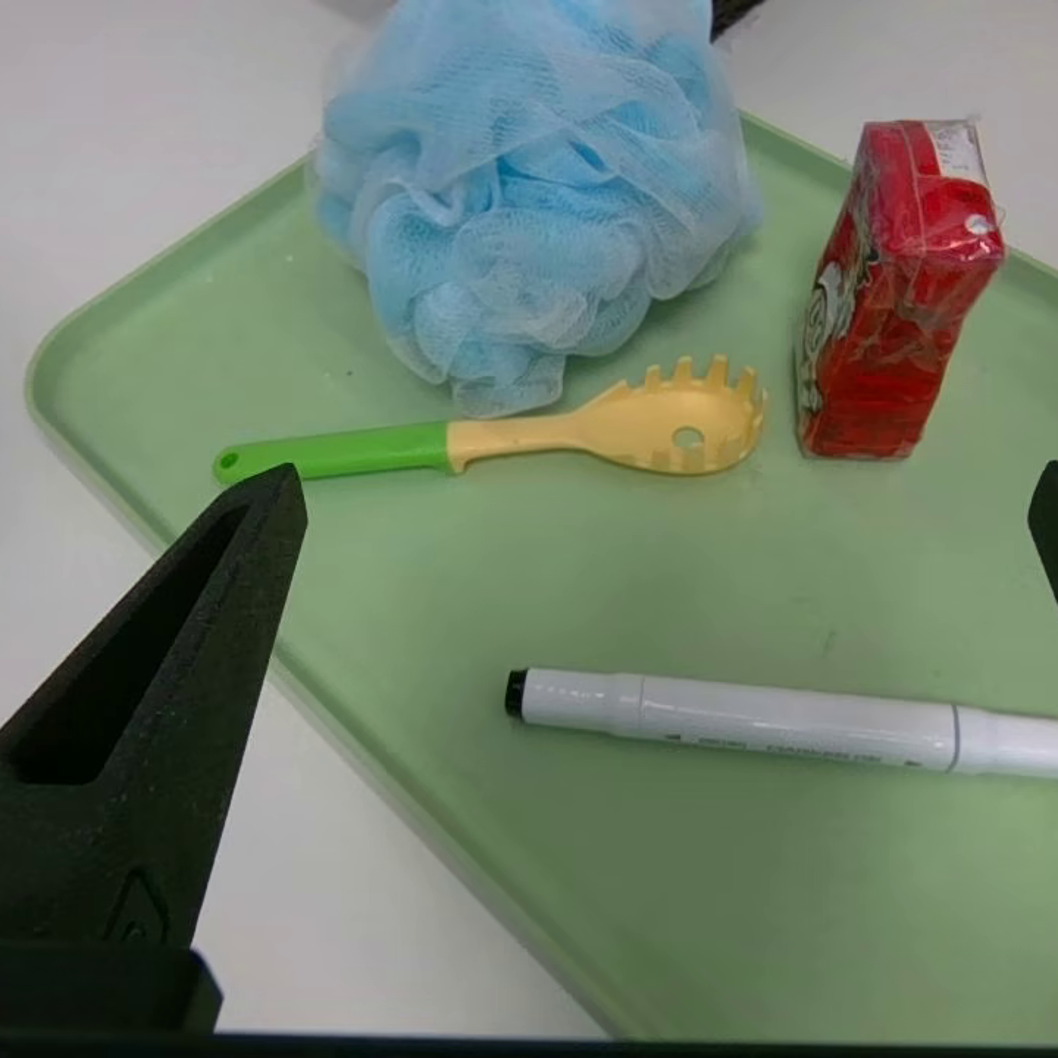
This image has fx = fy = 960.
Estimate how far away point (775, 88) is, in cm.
40.1
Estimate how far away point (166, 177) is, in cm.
39.8
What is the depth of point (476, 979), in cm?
23.4
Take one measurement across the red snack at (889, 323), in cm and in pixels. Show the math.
Real span ≈ 9.6 cm
Edge pixels: (846, 455), (957, 122)
Span in pixels = √((957 − 846)² + (455 − 122)²) = 351 px
